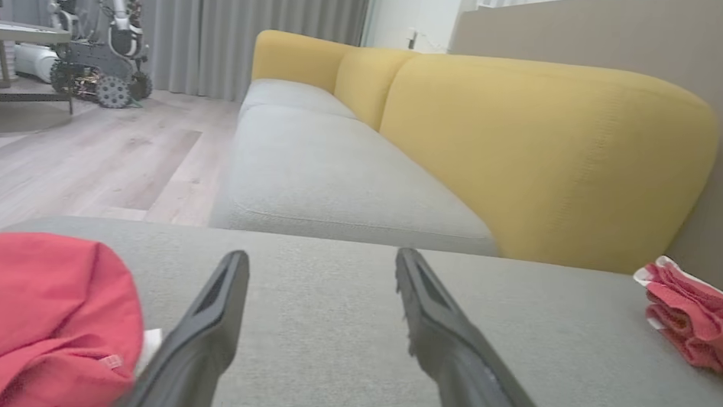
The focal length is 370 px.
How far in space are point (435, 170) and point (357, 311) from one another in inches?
33.58

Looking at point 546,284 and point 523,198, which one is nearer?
point 546,284

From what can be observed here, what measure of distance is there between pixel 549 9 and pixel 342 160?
2.936 feet

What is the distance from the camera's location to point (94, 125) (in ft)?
6.240

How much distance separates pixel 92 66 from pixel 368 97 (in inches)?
77.06

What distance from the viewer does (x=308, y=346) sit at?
0.292 meters

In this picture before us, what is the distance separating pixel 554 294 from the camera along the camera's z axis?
48.4 centimetres

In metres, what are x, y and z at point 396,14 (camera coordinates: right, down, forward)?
(0.227, -1.265, 2.620)

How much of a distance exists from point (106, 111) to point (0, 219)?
5.127ft

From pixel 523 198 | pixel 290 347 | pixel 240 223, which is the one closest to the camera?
pixel 290 347

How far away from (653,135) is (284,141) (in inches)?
29.70

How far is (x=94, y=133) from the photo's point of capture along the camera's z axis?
1.785 meters

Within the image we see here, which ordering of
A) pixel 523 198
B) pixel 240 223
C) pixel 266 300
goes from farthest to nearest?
pixel 523 198, pixel 240 223, pixel 266 300

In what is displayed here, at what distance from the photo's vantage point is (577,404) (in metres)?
0.305

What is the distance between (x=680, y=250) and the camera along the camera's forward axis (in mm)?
792

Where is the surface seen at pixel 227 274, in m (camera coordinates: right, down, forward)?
(-0.034, 0.018, 0.090)

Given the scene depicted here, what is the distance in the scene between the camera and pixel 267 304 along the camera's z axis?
330mm

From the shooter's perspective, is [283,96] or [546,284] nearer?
[546,284]

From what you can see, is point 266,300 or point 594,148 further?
point 594,148

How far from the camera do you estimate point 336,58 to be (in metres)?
2.683

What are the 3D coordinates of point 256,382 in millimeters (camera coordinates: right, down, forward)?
(-74, 127, 250)

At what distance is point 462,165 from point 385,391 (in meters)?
0.818

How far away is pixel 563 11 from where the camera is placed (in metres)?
1.210
